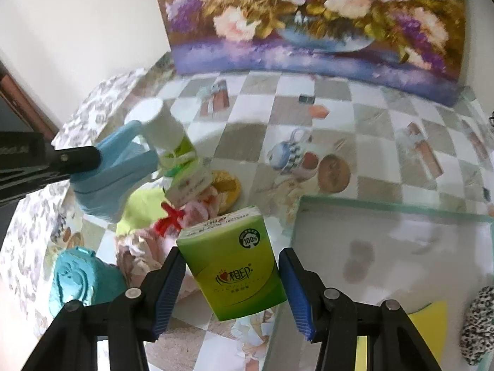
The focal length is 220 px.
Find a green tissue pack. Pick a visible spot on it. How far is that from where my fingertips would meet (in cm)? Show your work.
Where the fingertips would meet: at (231, 254), depth ≈ 12.9 cm
Green tissue pack: at (226, 251), depth ≈ 10.7 cm
Forward = object depth − fingertip depth = 10.7 − 12.9 = -2.2 cm
Right of the fingertips ≈ -0.3 cm
Down from the fingertips ≈ -0.7 cm
Distance = √(forward² + right² + down²) = √((-2.2)² + (-0.3)² + (-0.7)²) = 2.3 cm
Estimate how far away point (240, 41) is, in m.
0.326
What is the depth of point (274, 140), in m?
0.273
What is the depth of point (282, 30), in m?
0.285
